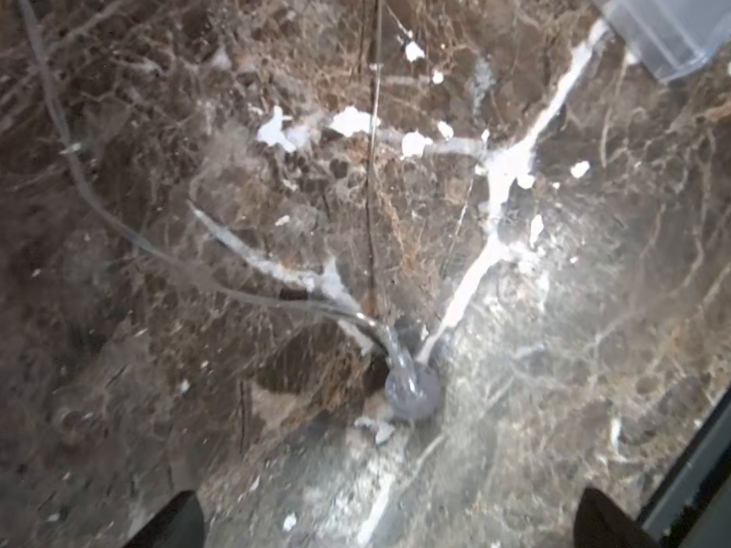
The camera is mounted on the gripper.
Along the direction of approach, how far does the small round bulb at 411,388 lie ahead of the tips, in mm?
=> 50
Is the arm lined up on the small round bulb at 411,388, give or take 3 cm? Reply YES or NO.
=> YES
